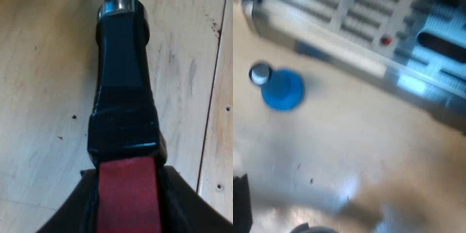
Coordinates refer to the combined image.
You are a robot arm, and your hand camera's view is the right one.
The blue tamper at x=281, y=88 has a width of 5.0 centimeters.
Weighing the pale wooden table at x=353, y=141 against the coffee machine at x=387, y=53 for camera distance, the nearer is the coffee machine.
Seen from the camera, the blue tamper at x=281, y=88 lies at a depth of 32.7 centimeters.
